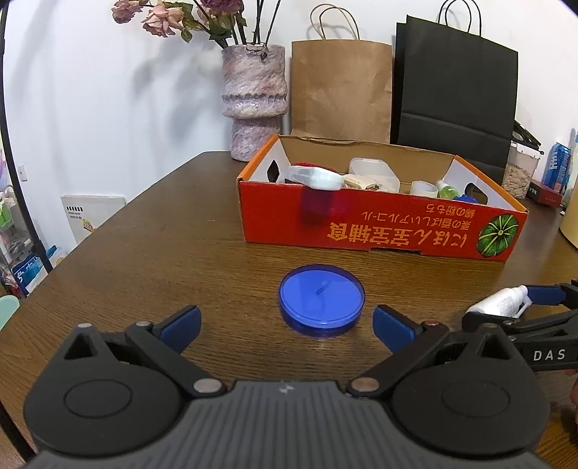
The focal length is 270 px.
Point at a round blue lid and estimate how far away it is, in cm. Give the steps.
Pixel: (322, 300)
Endpoints: (279, 297), (365, 297)
Size in the image = 365 − 279 = 86 px
Actual size ≈ 6.7 cm
Distance from the camera = focal length × actual size ÷ size in the image = 270 × 6.7 ÷ 86 = 21.0 cm
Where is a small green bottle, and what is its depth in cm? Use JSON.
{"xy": [446, 189], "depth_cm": 37.3}
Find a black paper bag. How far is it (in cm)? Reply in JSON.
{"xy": [455, 93], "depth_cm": 37.9}
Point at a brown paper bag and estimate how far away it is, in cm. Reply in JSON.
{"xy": [339, 90], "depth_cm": 46.9}
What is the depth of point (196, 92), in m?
0.58
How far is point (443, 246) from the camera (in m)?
0.26
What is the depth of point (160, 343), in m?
0.08
